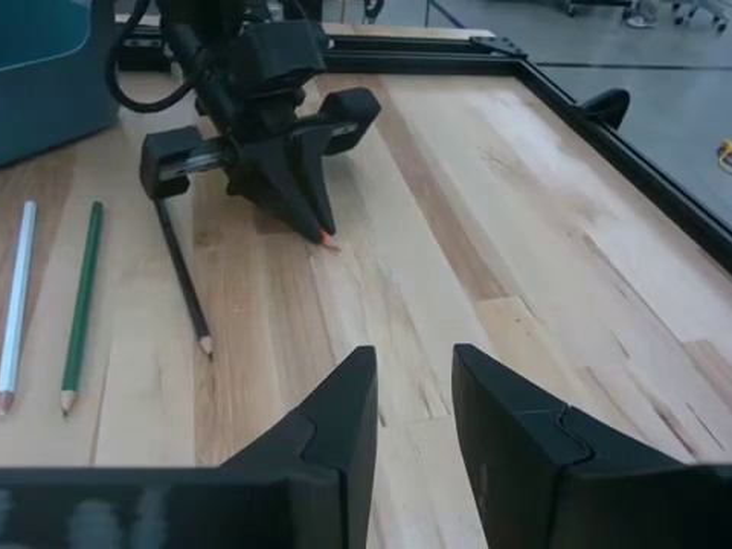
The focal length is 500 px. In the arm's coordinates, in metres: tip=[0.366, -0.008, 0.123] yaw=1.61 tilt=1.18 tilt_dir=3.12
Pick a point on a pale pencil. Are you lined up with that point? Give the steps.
Pale pencil: at (22, 264)
Where the gripper would land, going straight down: below the picture
Gap right in the picture ≈ -0.207 m
Gap up in the picture ≈ 0.161 m
Picture right, in the arm's axes = (cos(yaw), sin(yaw)) = (cos(1.61), sin(1.61)) = (-0.039, 0.999)
Picture up, in the arm's axes = (-sin(yaw), cos(yaw)) = (-0.999, -0.039)
Move = gap right × picture right + gap up × picture up = -0.207 × (-0.039, 0.999) + 0.161 × (-0.999, -0.039) = (-0.153, -0.213) m
Target = tip + move = (0.366, -0.008) + (-0.153, -0.213) = (0.213, -0.221) m
Length of the move = √((-0.153)² + (-0.213)²) = 0.262 m
Lined up (within 0.02 m)? 0.262 ≥ 0.02, so no
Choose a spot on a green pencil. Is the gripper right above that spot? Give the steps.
Green pencil: at (83, 299)
Where the gripper would land, going straight down: below the picture
Gap right in the picture ≈ -0.160 m
Gap up in the picture ≈ 0.136 m
Picture right, in the arm's axes = (cos(yaw), sin(yaw)) = (cos(1.61), sin(1.61)) = (-0.039, 0.999)
Picture up, in the arm's axes = (-sin(yaw), cos(yaw)) = (-0.999, -0.039)
Move = gap right × picture right + gap up × picture up = -0.160 × (-0.039, 0.999) + 0.136 × (-0.999, -0.039) = (-0.130, -0.165) m
Target = tip + move = (0.366, -0.008) + (-0.130, -0.165) = (0.236, -0.173) m
Length of the move = √((-0.130)² + (-0.165)²) = 0.210 m
Lined up (within 0.02 m)? 0.210 ≥ 0.02, so no
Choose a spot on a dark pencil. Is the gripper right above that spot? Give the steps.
Dark pencil: at (185, 279)
Where the gripper would land, going straight down: below the picture
Gap right in the picture ≈ -0.107 m
Gap up in the picture ≈ 0.160 m
Picture right, in the arm's axes = (cos(yaw), sin(yaw)) = (cos(1.61), sin(1.61)) = (-0.039, 0.999)
Picture up, in the arm's axes = (-sin(yaw), cos(yaw)) = (-0.999, -0.039)
Move = gap right × picture right + gap up × picture up = -0.107 × (-0.039, 0.999) + 0.160 × (-0.999, -0.039) = (-0.156, -0.113) m
Target = tip + move = (0.366, -0.008) + (-0.156, -0.113) = (0.210, -0.121) m
Length of the move = √((-0.156)² + (-0.113)²) = 0.193 m
Lined up (within 0.02 m)? 0.193 ≥ 0.02, so no
